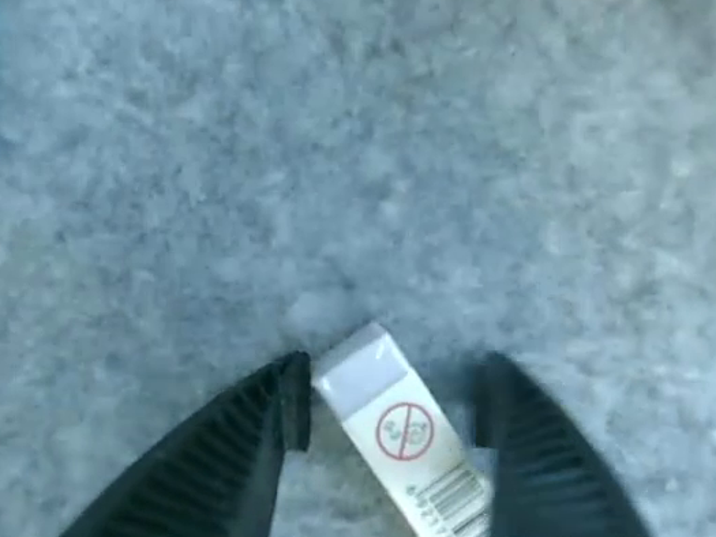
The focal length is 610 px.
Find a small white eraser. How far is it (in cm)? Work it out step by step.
Location: (386, 409)
Endpoints: (380, 479), (453, 429)
Apparent size = √((453 − 380)² + (479 − 429)²) = 88 px
Actual size ≈ 1.5 cm
Distance from the camera = focal length × actual size / apparent size = 610 × 1.5 / 88 = 10.4 cm
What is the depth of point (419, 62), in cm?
11.7
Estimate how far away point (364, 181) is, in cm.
11.7
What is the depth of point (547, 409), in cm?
10.3
